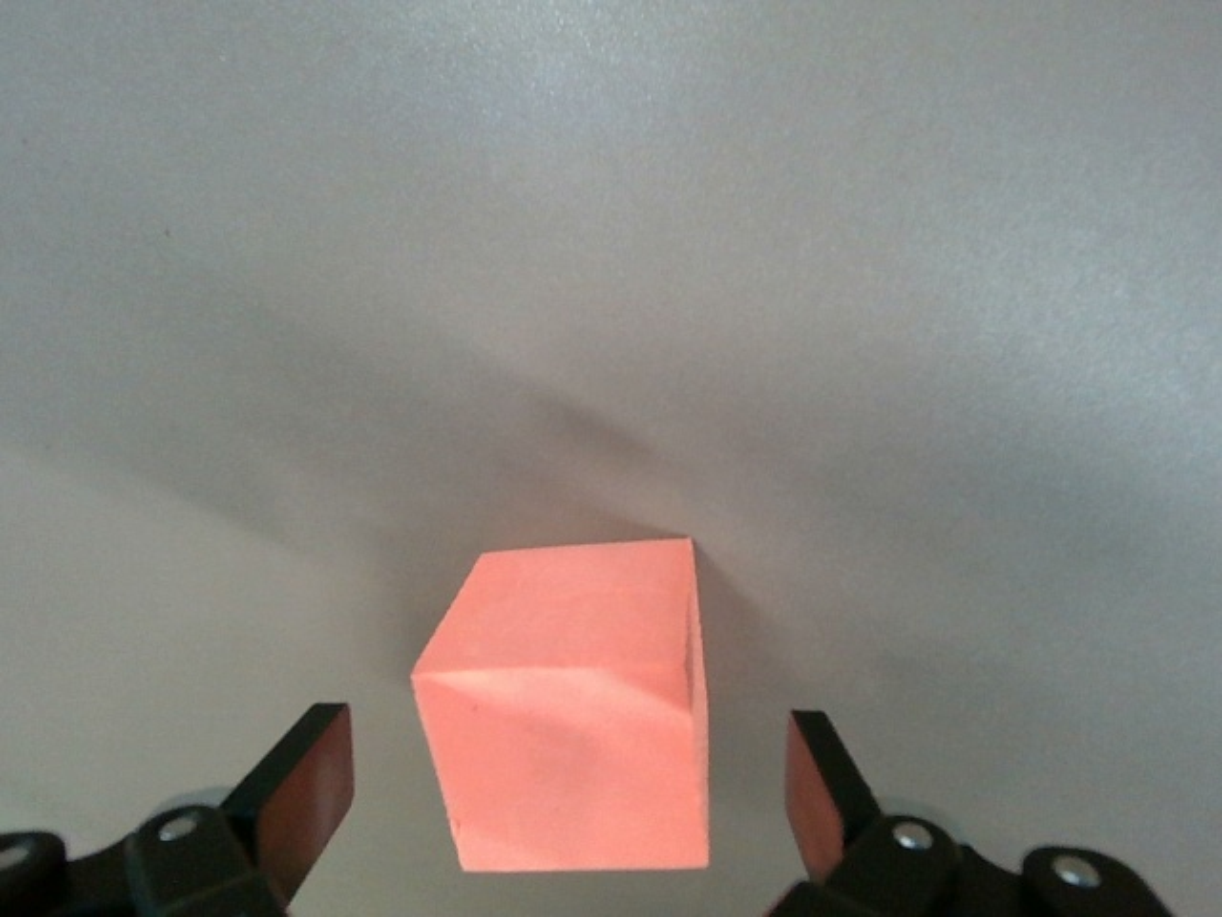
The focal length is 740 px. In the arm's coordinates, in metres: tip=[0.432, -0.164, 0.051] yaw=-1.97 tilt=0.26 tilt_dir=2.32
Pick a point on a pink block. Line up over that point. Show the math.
Pink block: at (558, 679)
Going straight down, the gripper lands at: (571, 742)
Offset right in the picture: about -0.003 m
Offset up in the picture: about 0.016 m
Picture right, in the arm's axes = (cos(yaw), sin(yaw)) = (cos(-1.97), sin(-1.97)) = (-0.389, -0.921)
Picture up, in the arm's axes = (-sin(yaw), cos(yaw)) = (0.921, -0.389)
Move = offset right * picture right + offset up * picture up = -0.003 * (-0.389, -0.921) + 0.016 * (0.921, -0.389) = (0.016, -0.003) m
New position = tip + move = (0.432, -0.164) + (0.016, -0.003) = (0.448, -0.167) m
Length of the move = sqrt(0.016^2 + (-0.003)^2) = 0.016 m
Already lined up (within 0.02 m)? 0.016 < 0.02, so yes
